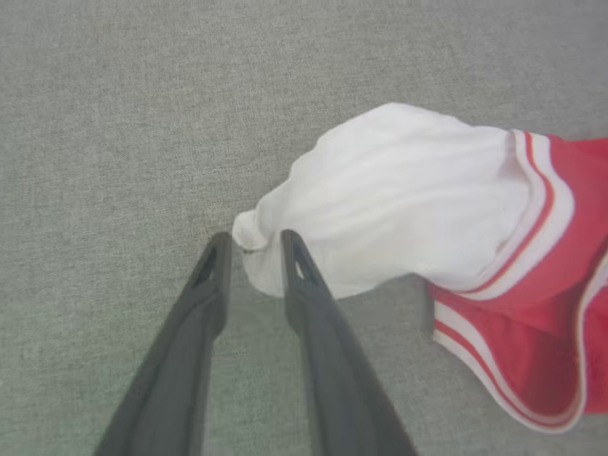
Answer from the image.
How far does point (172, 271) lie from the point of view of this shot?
~142 mm.
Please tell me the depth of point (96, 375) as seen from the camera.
~129 mm.
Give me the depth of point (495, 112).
~178 mm.
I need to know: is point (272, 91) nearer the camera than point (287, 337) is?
Nope.
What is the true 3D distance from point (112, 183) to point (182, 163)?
~37 mm.
